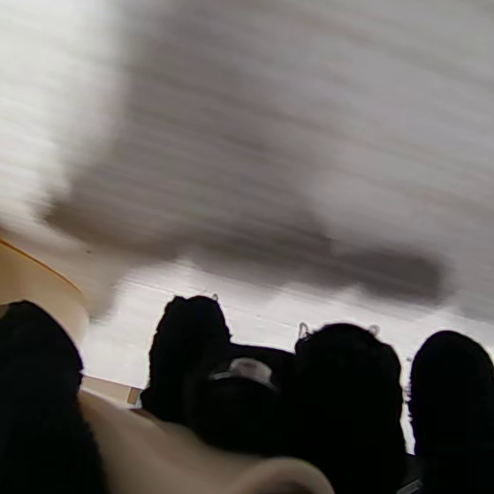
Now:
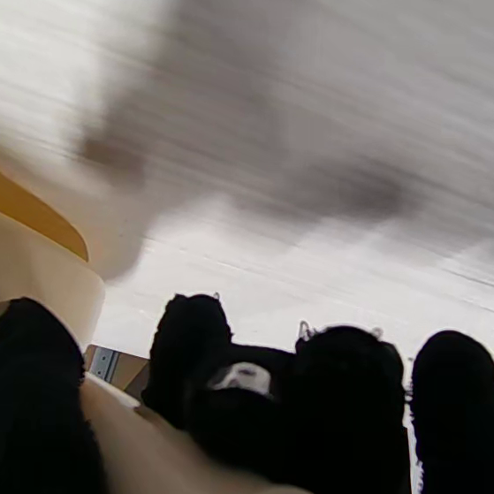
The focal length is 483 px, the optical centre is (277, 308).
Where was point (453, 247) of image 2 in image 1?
out of view
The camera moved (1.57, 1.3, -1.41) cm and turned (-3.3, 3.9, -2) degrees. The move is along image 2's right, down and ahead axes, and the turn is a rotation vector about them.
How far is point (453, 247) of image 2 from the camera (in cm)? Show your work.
Same point in image 1: out of view, so can't triangulate
Depth by eye ≈ 12.2 cm
